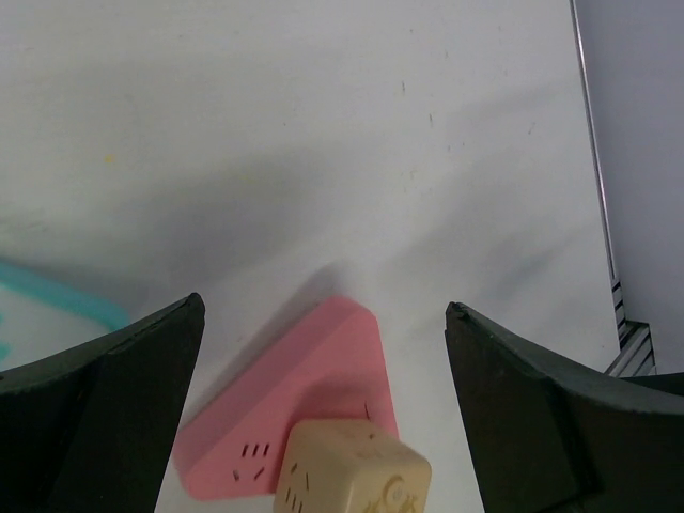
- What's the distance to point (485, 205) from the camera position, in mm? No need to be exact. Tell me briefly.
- I'd estimate 378 millimetres.
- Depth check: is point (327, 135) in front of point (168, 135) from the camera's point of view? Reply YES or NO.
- NO.
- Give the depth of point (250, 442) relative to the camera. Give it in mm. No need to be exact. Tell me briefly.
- Approximately 215 millimetres.
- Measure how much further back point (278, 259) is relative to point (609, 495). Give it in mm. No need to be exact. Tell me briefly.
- 199 millimetres behind.
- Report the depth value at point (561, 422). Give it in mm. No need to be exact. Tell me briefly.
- About 70 millimetres from the camera.
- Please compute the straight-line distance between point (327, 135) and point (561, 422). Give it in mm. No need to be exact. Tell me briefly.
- The distance is about 239 millimetres.
